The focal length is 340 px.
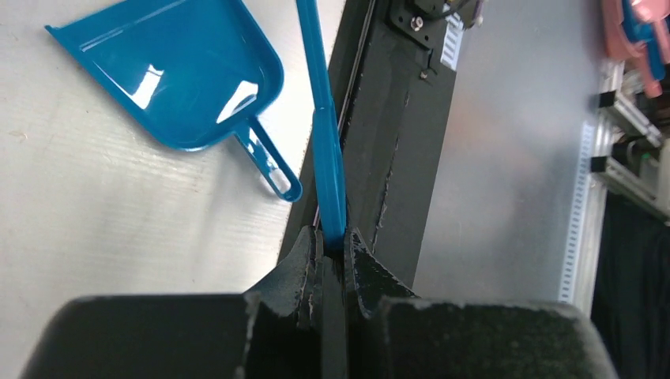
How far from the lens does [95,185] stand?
22.8 cm

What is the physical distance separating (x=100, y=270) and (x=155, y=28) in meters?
0.175

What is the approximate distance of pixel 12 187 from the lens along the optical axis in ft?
0.674

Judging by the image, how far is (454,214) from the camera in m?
0.423

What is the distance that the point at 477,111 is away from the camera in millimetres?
448

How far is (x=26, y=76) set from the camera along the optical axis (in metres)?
0.209

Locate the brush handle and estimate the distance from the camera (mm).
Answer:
(325,150), 141 mm

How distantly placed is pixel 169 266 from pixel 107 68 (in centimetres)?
14.4

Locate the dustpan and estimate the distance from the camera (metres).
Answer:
(182, 79), 0.255 metres

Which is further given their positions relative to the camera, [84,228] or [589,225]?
[589,225]

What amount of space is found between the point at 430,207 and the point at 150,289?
0.290 m

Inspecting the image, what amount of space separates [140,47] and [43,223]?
0.436ft

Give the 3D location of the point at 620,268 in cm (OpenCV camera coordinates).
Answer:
(60.8, 16.5, 76.2)

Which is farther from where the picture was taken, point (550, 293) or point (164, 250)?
point (550, 293)

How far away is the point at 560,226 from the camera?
0.565 m

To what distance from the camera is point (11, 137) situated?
0.673ft

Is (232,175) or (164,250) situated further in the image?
(232,175)

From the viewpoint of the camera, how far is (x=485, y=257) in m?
0.457

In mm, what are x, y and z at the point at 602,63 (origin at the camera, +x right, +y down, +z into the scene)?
(480, -245, 643)
